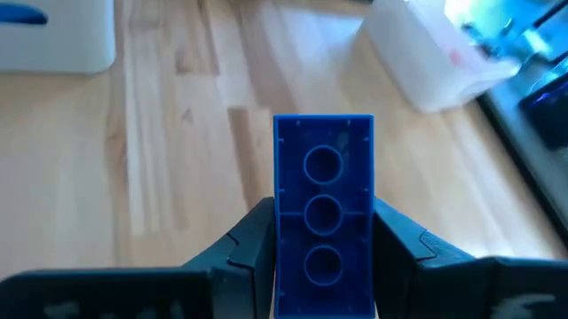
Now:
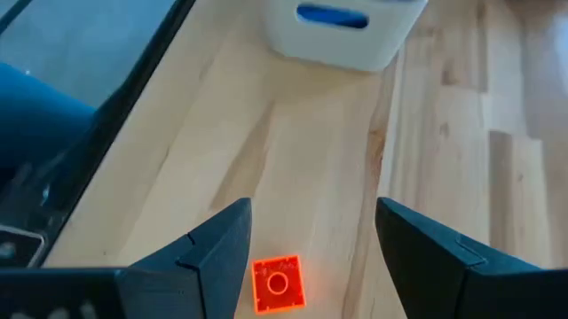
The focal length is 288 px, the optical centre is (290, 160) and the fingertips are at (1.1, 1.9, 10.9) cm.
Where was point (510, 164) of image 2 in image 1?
[249, 133]
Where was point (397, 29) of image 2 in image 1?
[93, 24]
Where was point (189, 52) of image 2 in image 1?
out of view
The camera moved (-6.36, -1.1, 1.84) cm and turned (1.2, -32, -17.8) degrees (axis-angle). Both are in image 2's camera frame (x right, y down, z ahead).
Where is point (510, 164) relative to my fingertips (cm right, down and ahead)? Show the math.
Same point in image 1: (249, 133)
Lens distortion: small
Corrected for the turn = (249, 133) rotated by (-1.2, 32, 17.8) degrees = (425, 152)
Shift in x = 425 - 510 = -85 px
Pixels from centre = 425 - 290 = 135 px
Depth = (focal length · move right - pixels from centre · move ahead) / shift = (288 · (-6.36) - 135 · 1.84) / (-85) = (-1831.68 - 248.4) / (-85) = -2080.08 / (-85) = 24.5 cm
Right of the camera ≈ 19.0 cm
Down from the camera ≈ 0.3 cm
From the fingertips = (right, down, depth) - fingertips = (19.0, 0.3, 24.5) - (1.1, 1.9, 10.9) = (17.9, -1.6, 13.6) cm
Between the fingers? no
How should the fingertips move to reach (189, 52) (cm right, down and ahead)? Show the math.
Same point in image 1: out of view, so can't triangulate
Estimated depth ≈ 28.6 cm
Right of the camera = (x - centre x) · depth / focal length = (189 - 290) · 28.6 / 288 = -10.0 cm
Down from the camera = (y - centre y) · depth / focal length = (52 - 160) · 28.6 / 288 = -10.7 cm
From the fingertips = (right, down, depth) - fingertips = (-10.0, -10.7, 28.6) - (1.1, 1.9, 10.9) = (-11.1, -12.6, 17.7) cm
Between the fingers? no
